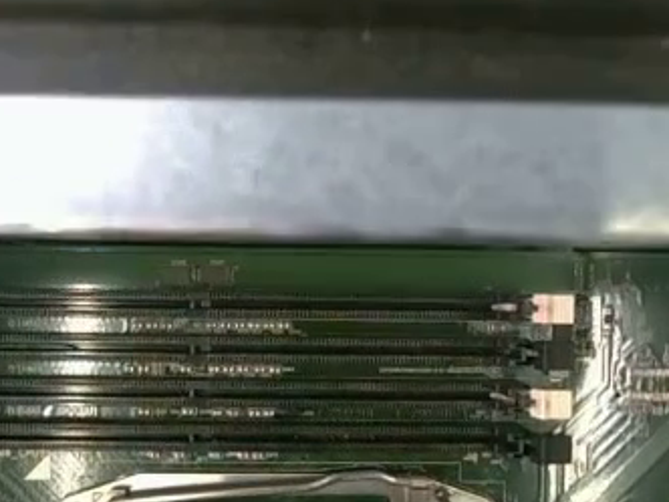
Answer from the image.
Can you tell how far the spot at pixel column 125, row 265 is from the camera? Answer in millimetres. Around 188 mm.
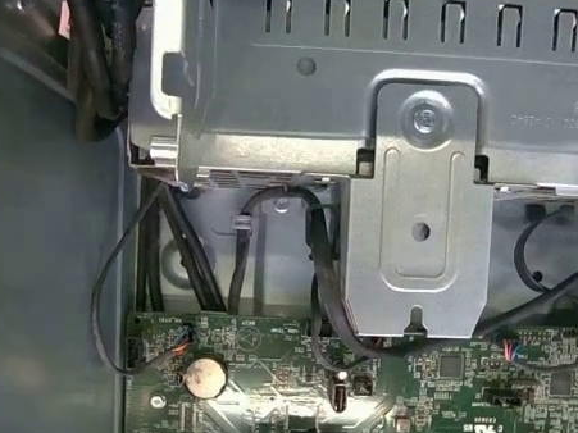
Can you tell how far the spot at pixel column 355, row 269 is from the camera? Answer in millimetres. Around 170 mm.
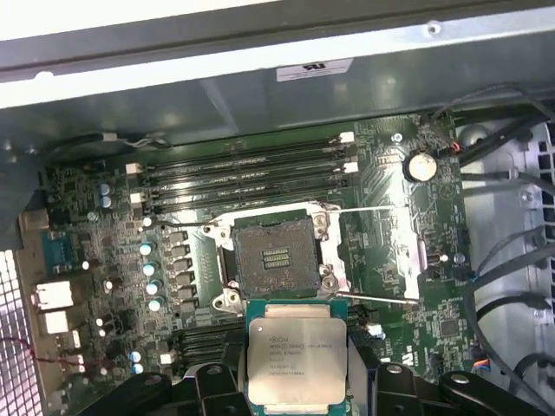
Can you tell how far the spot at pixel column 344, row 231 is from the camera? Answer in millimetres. Around 257 mm.
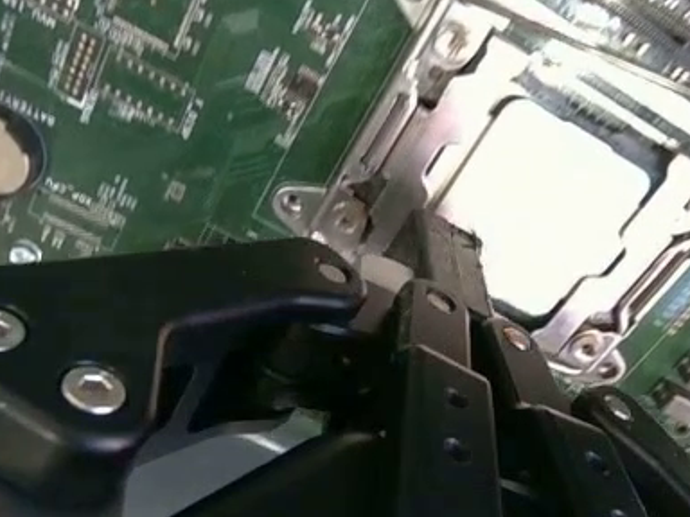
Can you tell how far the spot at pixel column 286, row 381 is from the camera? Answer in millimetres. Around 107 mm.
